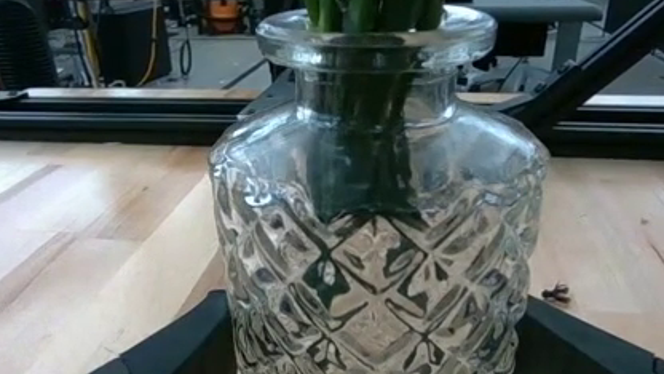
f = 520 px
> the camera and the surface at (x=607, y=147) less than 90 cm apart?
yes
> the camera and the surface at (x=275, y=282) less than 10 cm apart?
yes
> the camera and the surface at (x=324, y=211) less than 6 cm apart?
no
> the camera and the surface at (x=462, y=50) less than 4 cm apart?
no
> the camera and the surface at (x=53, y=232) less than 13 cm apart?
no
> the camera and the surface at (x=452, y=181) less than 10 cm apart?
yes
